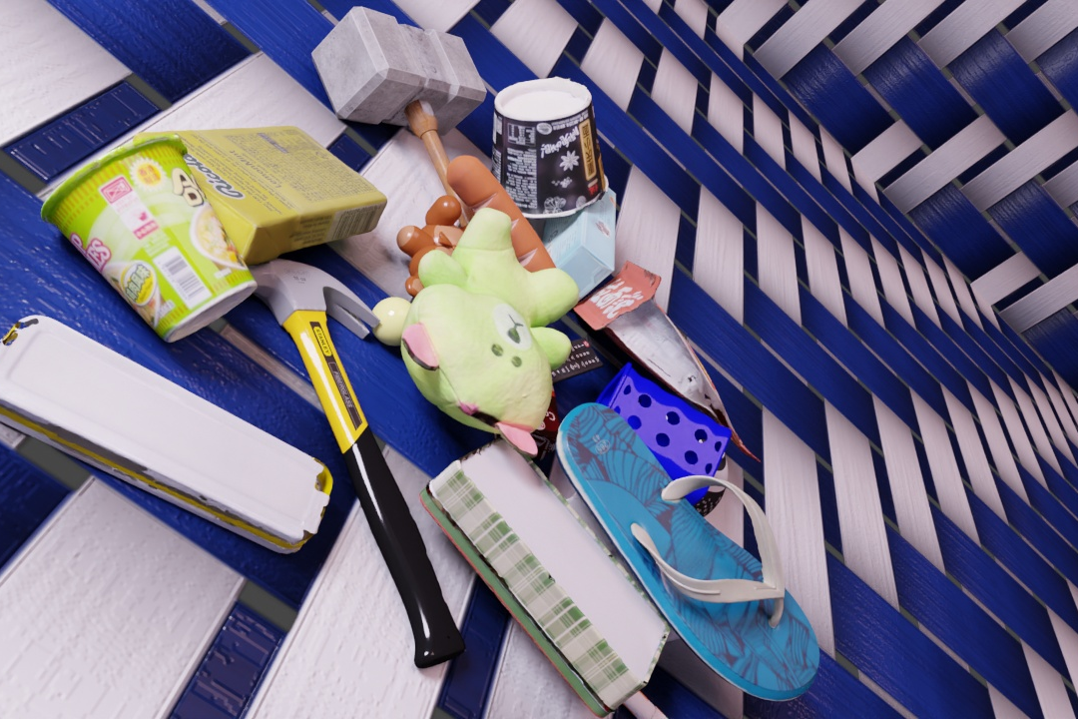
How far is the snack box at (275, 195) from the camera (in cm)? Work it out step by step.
Endpoints: (133, 139), (386, 205)
Real size ≈ 20.6 cm
Size in pixels = √((386 - 133)² + (205 - 139)²) = 261 px
Focal length ≈ 920 px
Depth = focal length · real size / size in pixels = 920 · 20.6 / 261 = 72.6 cm
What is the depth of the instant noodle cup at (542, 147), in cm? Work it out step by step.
Endpoints: (549, 77), (549, 218)
Real size ≈ 15.4 cm
Size in pixels = 218 - 77 = 141 px
Depth = focal length · real size / size in pixels = 920 · 15.4 / 141 = 100.5 cm
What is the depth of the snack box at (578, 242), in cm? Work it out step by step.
Endpoints: (541, 237), (615, 198)
Real size ≈ 9.6 cm
Size in pixels = √((615 - 541)² + (237 - 198)²) = 84 px
Depth = focal length · real size / size in pixels = 920 · 9.6 / 84 = 105.1 cm
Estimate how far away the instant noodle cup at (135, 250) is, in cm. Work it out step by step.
Endpoints: (100, 157), (192, 333)
Real size ≈ 12.9 cm
Size in pixels = √((192 - 100)² + (333 - 157)²) = 199 px
Depth = focal length · real size / size in pixels = 920 · 12.9 / 199 = 59.6 cm
